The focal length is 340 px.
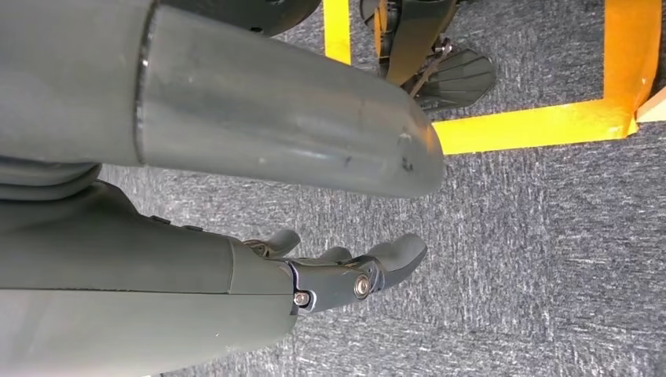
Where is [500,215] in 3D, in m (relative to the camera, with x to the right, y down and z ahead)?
(0.290, 0.039, 0.578)

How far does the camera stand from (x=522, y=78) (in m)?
0.557

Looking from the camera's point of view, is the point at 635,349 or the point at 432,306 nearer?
the point at 635,349

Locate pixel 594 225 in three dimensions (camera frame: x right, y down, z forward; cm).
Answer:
(40.1, 4.9, 51.2)

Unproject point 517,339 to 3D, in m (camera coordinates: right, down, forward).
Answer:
(0.314, 0.248, 0.566)

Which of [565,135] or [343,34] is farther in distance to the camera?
[343,34]

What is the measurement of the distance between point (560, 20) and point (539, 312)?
0.471 m

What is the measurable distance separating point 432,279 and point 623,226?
0.304 metres

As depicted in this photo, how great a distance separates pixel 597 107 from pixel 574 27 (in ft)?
0.434

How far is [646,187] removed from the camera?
1.577ft

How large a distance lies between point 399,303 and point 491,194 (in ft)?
0.902

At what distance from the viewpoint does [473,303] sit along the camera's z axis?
0.602 m

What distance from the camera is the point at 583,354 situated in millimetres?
520

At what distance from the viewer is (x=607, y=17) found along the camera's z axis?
1.645ft

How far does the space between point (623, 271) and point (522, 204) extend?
163 millimetres

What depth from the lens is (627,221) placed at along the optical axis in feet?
1.614

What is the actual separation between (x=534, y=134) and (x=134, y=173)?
1.168m

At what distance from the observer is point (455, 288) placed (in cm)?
61.8

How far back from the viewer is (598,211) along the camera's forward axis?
0.509 metres

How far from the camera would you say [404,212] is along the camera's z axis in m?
0.665
